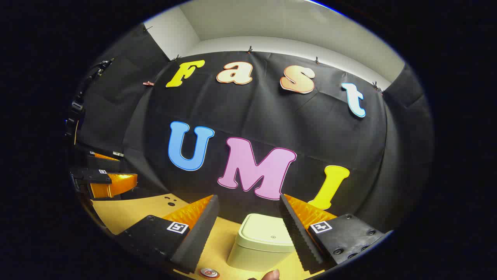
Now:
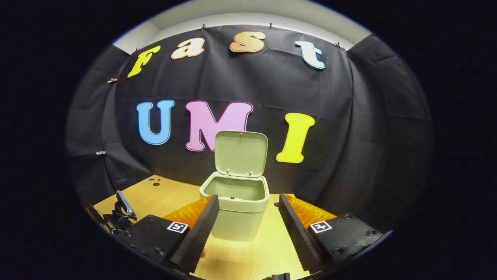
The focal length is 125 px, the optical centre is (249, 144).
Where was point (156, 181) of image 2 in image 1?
[172, 201]
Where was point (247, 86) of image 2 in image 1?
[294, 132]
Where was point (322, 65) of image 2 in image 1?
[363, 113]
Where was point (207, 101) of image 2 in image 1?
[251, 141]
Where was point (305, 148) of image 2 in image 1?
[335, 197]
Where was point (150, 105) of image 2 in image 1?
[186, 127]
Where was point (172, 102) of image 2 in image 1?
[212, 132]
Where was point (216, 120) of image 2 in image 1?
[257, 163]
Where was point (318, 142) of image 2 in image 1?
[347, 193]
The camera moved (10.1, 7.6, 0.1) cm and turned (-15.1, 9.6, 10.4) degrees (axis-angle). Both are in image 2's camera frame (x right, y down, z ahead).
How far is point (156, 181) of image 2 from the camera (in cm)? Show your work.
Same point in image 1: (172, 201)
Lens distortion: too large to triangulate
Estimated depth ≈ 69.9 cm
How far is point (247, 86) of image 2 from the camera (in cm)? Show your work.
Same point in image 1: (294, 132)
Lens distortion: too large to triangulate
Estimated depth ≈ 53.9 cm
